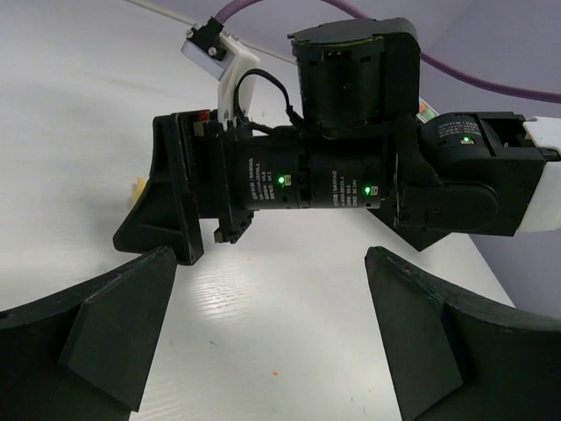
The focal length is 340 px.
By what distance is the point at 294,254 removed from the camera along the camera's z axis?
0.404 m

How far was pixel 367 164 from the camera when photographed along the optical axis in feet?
0.672

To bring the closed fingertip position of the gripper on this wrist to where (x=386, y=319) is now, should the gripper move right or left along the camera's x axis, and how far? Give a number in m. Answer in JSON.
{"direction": "right", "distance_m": 0.043}

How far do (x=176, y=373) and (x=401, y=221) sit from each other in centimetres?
20.1

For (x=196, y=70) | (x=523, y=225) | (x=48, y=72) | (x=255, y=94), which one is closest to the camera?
(x=523, y=225)

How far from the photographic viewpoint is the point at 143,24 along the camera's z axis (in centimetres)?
49.4

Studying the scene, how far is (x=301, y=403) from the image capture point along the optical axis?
0.306 meters

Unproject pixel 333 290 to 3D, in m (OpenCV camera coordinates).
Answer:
(0.060, 0.089, 0.408)

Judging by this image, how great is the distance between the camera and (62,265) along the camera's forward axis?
259mm

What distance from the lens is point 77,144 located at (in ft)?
1.063

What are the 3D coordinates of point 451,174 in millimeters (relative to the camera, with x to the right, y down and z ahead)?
(95, -23, 191)

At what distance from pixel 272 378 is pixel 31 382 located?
10.45 inches

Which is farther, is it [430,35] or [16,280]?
[430,35]

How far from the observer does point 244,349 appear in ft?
0.997

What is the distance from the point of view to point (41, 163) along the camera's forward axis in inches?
11.57

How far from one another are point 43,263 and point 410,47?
281 mm

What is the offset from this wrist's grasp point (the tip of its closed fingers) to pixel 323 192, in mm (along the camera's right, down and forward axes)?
(31, -31, 69)

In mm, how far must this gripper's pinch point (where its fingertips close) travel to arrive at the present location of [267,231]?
253

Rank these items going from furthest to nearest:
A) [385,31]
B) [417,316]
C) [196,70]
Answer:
1. [196,70]
2. [385,31]
3. [417,316]

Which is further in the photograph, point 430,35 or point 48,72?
point 430,35

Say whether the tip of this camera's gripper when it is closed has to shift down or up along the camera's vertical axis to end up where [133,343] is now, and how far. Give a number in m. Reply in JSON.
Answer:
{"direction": "down", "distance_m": 0.024}

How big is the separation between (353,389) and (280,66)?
584mm

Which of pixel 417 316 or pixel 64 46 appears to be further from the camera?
pixel 64 46

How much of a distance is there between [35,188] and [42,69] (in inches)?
5.98

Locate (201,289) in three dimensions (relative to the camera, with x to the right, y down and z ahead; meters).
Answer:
(-0.075, 0.068, 0.313)

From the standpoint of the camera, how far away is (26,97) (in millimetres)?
322

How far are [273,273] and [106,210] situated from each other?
176 mm
